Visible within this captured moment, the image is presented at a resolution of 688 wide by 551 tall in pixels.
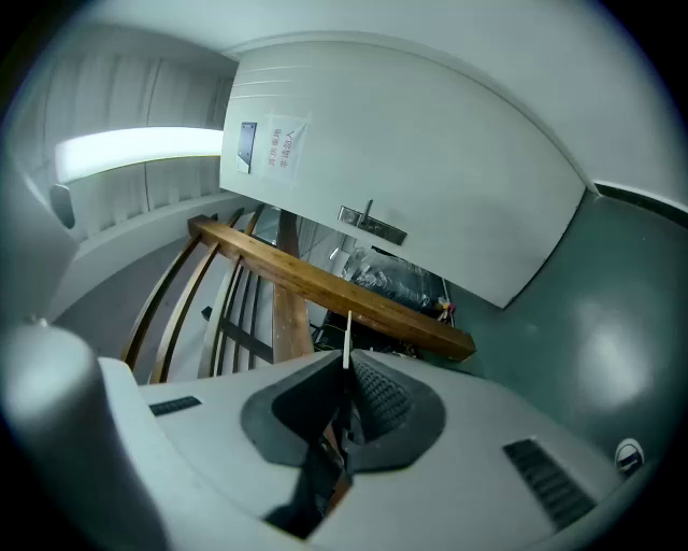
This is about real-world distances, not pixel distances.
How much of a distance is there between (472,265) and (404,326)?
51.7 centimetres

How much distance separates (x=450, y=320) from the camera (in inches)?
51.09

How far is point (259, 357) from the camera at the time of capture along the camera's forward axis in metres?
1.776

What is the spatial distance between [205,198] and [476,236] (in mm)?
2106

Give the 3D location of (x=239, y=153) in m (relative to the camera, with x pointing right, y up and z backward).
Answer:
(-0.626, 0.707, -0.724)

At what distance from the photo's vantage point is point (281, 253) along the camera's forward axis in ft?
3.439

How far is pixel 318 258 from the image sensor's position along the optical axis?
4.451m

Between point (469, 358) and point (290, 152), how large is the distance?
1688 mm

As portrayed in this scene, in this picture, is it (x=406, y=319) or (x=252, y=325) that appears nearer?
(x=406, y=319)

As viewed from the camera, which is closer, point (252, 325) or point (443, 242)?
point (443, 242)

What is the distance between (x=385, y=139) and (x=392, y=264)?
49.63 inches

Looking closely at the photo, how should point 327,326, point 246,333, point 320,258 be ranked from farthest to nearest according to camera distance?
point 320,258 → point 246,333 → point 327,326

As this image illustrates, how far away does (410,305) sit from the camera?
1460mm

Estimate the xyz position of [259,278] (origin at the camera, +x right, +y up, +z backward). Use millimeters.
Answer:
(-1590, -82, -2797)

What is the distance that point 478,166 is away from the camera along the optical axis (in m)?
0.494

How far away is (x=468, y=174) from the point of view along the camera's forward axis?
1.736 feet

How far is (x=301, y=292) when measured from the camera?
1.003m
